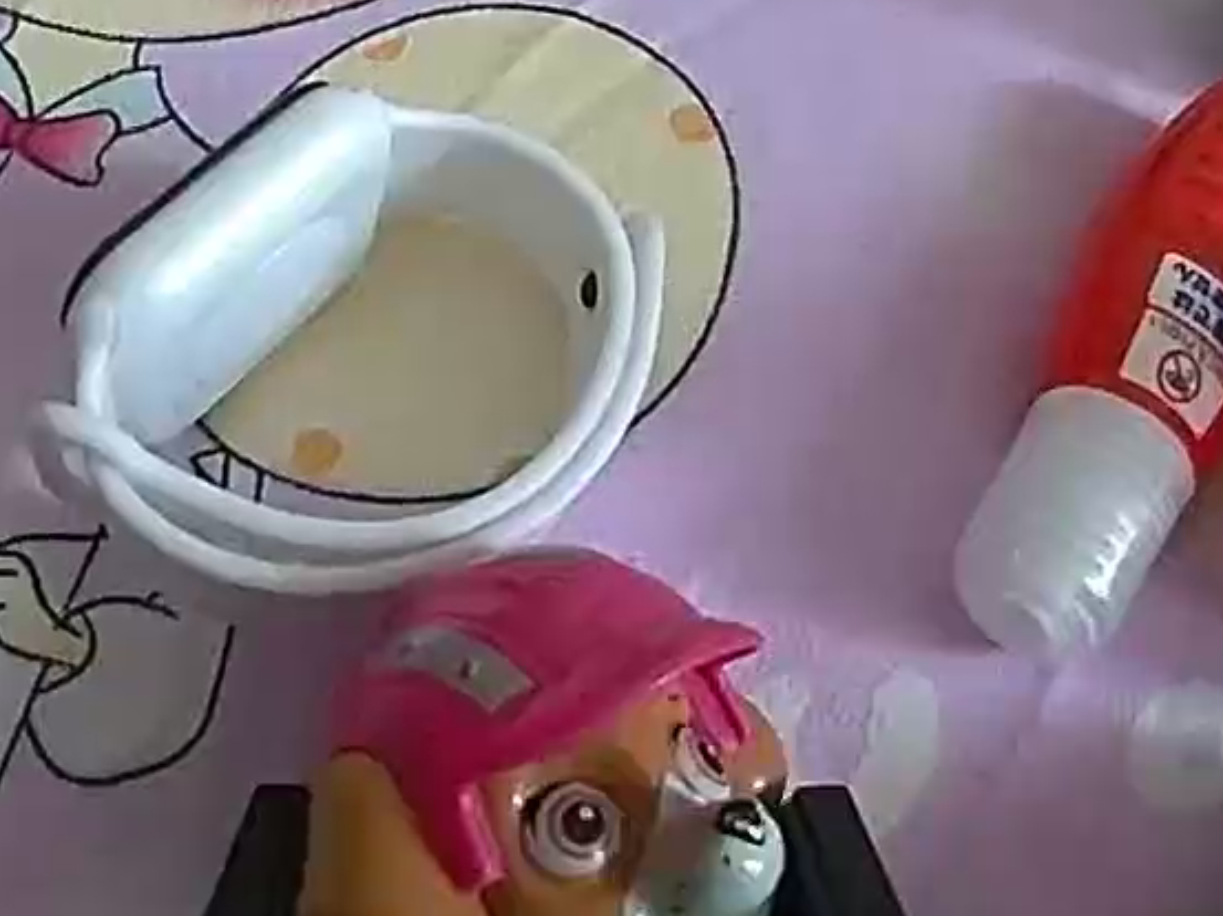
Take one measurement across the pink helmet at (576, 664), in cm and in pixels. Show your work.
Real span ≈ 2.7 cm
Edges: (387, 773), (686, 602)
Span in the image = sqrt((686 - 387)^2 + (773 - 602)^2) = 344 px
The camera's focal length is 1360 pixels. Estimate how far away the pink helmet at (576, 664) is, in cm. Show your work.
Distance from the camera = focal length * real span / span in the image = 1360 * 2.7 / 344 = 10.7 cm
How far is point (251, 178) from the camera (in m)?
0.123
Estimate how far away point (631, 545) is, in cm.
13.9
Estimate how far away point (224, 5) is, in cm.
16.3
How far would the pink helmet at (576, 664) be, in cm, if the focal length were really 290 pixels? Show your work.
Distance from the camera = focal length * real span / span in the image = 290 * 2.7 / 344 = 2.3 cm
